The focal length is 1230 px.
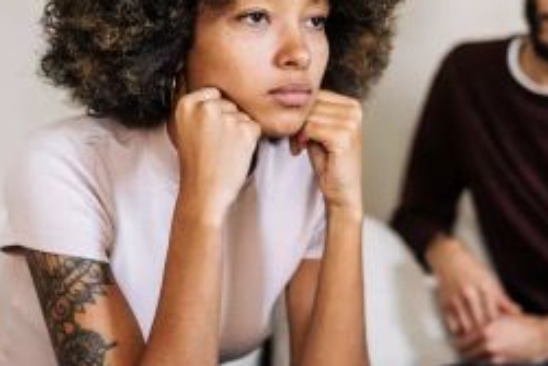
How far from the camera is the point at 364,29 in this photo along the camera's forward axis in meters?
1.45

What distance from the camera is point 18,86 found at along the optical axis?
2.43 m

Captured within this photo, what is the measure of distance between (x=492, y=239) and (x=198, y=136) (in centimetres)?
107

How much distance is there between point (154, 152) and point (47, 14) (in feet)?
0.68

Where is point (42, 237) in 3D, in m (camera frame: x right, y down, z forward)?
(-0.23, 0.05, 1.21)

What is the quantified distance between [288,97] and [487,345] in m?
0.87

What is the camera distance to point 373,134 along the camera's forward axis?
2.56m

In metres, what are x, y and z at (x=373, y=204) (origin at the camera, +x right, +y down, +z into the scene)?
(0.21, 0.05, 2.58)

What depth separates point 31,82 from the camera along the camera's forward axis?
96.1 inches

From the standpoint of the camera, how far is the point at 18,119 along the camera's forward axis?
2433 millimetres

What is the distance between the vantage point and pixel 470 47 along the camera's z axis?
2247 mm

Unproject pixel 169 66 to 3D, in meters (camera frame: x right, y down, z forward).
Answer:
(-0.11, -0.13, 1.34)

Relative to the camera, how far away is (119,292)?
1.22 m

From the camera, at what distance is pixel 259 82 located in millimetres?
1266

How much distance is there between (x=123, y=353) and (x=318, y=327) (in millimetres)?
243

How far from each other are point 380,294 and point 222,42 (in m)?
0.94

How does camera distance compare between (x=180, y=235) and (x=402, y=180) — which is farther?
(x=402, y=180)

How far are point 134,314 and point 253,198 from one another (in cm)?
20

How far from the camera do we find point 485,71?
220 cm

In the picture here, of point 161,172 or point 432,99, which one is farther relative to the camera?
point 432,99

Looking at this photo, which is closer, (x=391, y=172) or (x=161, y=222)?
(x=161, y=222)
